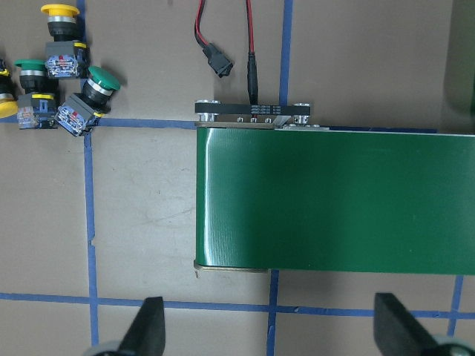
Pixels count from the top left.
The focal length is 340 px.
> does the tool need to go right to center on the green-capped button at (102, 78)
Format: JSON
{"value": false}
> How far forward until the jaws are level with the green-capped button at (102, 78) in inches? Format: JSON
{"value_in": 9.5}
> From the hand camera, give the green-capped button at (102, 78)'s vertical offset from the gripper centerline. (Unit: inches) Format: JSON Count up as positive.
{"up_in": 5.7}
